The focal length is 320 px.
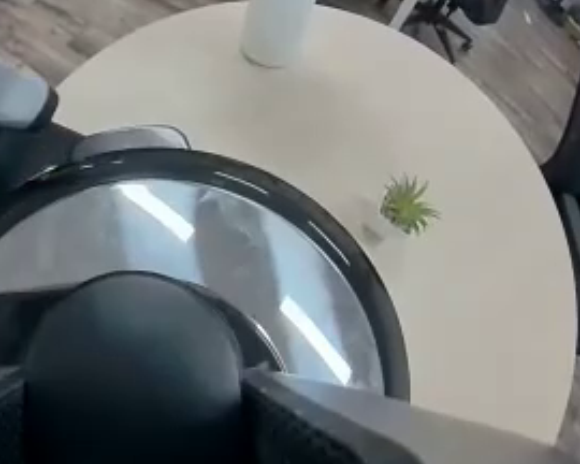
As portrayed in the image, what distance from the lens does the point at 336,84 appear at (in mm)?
517

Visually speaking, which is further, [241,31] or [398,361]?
[241,31]

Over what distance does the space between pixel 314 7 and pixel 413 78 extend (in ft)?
0.722

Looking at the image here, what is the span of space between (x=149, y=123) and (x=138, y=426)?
399 millimetres

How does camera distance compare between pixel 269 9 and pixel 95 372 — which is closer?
pixel 95 372

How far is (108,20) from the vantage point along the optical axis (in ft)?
4.240

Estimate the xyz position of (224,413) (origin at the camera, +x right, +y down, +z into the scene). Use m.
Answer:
(-0.015, 0.052, 0.086)

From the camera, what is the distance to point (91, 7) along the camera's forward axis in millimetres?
1286

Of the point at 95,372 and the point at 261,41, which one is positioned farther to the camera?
the point at 261,41

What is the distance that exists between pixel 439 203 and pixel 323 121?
0.210 metres

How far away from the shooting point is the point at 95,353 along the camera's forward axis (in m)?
0.075

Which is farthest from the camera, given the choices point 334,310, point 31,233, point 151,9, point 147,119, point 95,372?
point 151,9

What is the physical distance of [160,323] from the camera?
0.275 feet

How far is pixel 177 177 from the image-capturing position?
13.1cm

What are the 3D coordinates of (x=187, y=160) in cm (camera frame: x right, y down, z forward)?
(-4.2, -3.2, 13.4)

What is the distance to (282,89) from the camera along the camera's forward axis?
0.479 metres

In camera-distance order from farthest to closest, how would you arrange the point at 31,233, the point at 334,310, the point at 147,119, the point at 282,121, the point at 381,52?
the point at 381,52 > the point at 282,121 > the point at 147,119 > the point at 334,310 > the point at 31,233

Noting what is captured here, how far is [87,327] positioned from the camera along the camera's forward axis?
75 mm

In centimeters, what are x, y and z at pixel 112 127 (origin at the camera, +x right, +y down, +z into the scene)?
(-22.4, -14.1, 36.9)

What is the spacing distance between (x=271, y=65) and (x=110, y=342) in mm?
496

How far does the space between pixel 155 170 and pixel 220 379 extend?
88mm

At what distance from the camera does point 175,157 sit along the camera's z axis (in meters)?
0.132

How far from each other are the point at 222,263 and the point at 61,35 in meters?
1.795
